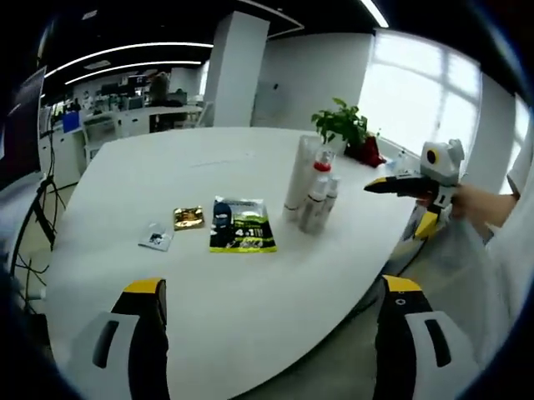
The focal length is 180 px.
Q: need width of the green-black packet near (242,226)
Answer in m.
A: 0.118
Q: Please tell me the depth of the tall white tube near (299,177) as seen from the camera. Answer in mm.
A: 333
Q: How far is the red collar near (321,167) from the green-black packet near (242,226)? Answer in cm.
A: 20.0
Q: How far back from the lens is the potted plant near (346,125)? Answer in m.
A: 0.910
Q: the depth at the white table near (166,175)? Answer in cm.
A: 46.1
